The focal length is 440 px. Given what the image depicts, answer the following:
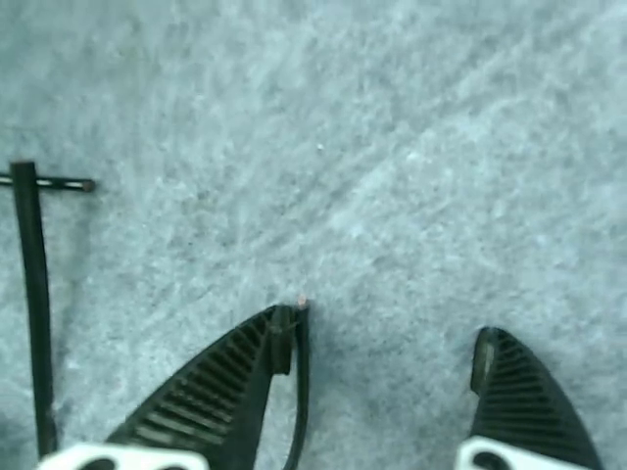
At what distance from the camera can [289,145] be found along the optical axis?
105mm

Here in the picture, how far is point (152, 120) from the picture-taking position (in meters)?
0.107

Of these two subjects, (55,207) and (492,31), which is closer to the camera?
(492,31)

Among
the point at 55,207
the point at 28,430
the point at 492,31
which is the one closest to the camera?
the point at 492,31

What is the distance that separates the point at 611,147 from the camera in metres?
0.098

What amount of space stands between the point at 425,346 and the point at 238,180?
64 millimetres

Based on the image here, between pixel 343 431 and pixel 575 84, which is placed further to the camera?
pixel 343 431

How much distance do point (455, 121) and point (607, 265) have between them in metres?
0.050

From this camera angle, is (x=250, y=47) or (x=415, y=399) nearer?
(x=250, y=47)

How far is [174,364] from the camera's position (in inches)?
4.91

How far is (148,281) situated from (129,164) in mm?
31

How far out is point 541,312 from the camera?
11.0 cm

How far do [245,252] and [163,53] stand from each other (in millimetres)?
51

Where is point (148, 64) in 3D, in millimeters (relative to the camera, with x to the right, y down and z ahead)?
(-41, -40, 103)

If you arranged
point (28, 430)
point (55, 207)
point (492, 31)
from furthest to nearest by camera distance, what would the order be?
point (28, 430) > point (55, 207) > point (492, 31)

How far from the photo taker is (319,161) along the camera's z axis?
0.345 ft

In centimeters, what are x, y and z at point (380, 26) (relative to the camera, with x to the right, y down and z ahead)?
(1.2, -4.5, 9.6)

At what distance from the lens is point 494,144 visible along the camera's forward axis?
10.0 centimetres

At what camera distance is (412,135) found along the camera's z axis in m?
0.101

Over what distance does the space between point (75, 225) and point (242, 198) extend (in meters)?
0.046

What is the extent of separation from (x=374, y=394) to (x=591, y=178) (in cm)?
7.6

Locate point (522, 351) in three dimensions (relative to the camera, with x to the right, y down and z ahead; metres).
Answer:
(0.046, 0.027, 0.102)

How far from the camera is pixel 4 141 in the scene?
112mm
